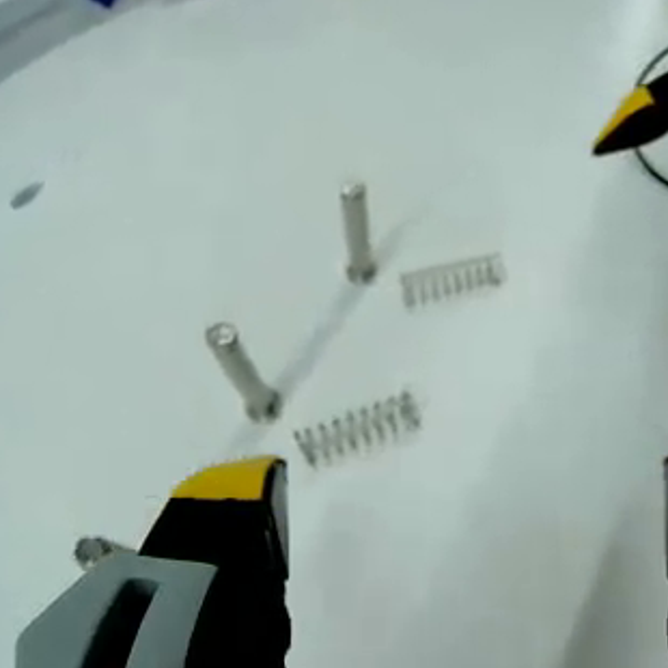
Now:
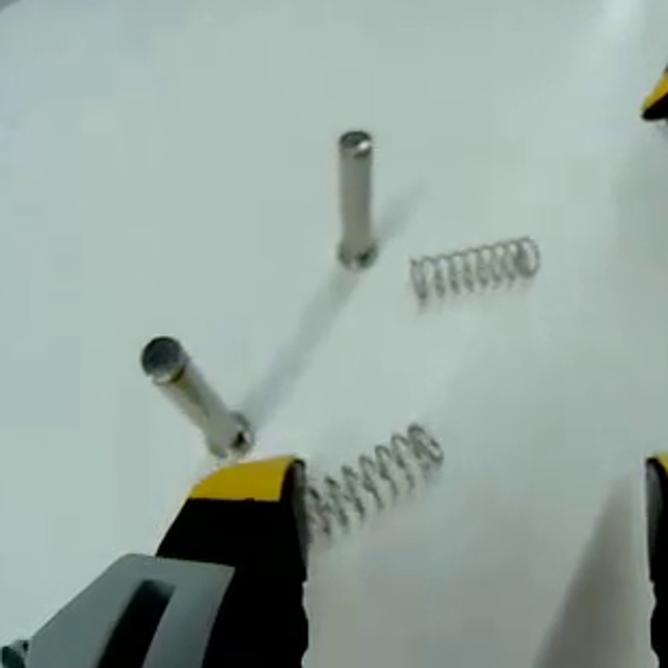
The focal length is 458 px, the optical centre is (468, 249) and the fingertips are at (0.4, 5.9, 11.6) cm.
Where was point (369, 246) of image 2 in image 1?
[370, 266]
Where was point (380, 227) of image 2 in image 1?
[378, 251]
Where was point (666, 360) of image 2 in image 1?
[617, 353]
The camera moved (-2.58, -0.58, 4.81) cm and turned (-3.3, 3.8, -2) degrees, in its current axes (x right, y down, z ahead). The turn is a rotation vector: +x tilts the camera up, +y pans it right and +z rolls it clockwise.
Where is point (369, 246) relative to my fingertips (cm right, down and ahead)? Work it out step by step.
In image 1: (370, 266)
Lens distortion: small
Without the rotation = (370, 266) rotated by (3.3, -3.8, 2) degrees = (338, 236)
Parallax in x = 338 − 369 = -31 px
Pixels from centre = 338 − 468 = -130 px
Depth = (focal length × move right − pixels from centre × move ahead) / parallax = (458 × (-2.58) − (-130) × 4.81) / (-31) = (-1181.64 − (-625.3)) / (-31) = -556.34 / (-31) = 17.9 cm
Right of the camera = (x − centre x) × depth / focal length = (369 − 468) × 17.9 / 458 = -3.9 cm
Down from the camera = (y − centre y) × depth / focal length = (246 − 249) × 17.9 / 458 = -0.1 cm
Offset = (right, down, depth) − fingertips = (-3.9, -0.1, 17.9) − (0.4, 5.9, 11.6) = (-4.3, -6.0, 6.3) cm
Between the fingers? no
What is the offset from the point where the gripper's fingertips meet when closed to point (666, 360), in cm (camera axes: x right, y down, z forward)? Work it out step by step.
In image 1: (617, 353)
Lens distortion: too large to triangulate
Depth by eye ≈ 17.4 cm
Right of the camera ≈ 8.2 cm
Down from the camera ≈ 4.6 cm
Offset = (right, down, depth) − fingertips = (8.2, 4.6, 17.4) − (0.4, 5.9, 11.6) = (7.8, -1.3, 5.8) cm
Between the fingers? no
